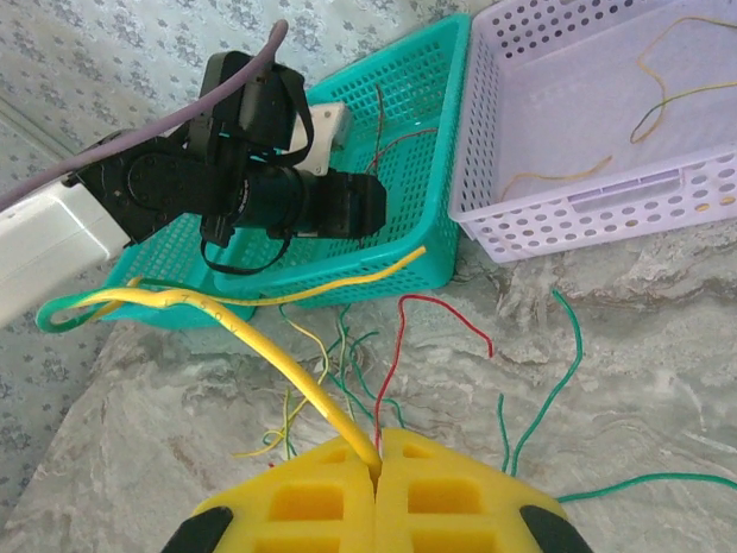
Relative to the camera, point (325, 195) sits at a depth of 16in.
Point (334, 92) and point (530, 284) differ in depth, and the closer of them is point (530, 284).
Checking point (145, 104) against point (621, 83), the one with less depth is point (621, 83).
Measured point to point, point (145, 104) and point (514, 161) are 24in apart.
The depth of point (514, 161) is 19in.
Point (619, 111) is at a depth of 18in.
